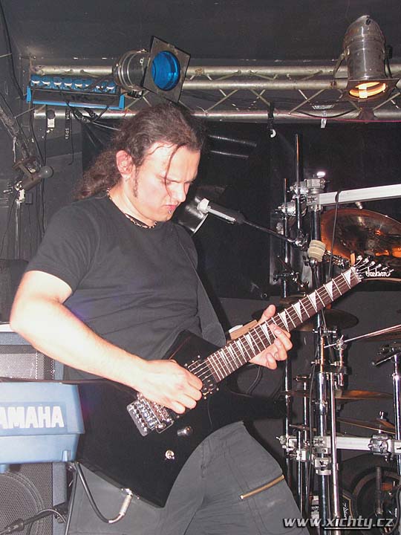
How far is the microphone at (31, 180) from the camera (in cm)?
355.0
